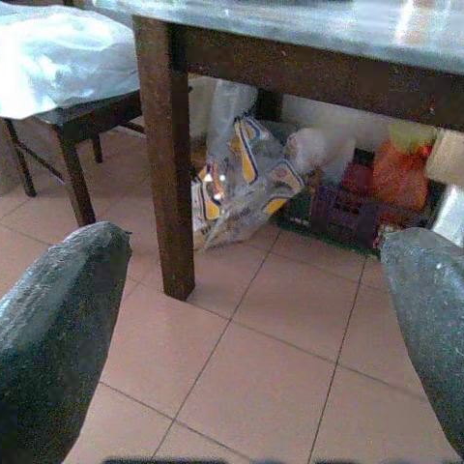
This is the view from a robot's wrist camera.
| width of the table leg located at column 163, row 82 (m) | 0.076 |
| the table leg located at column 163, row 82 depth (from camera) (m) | 0.622 |
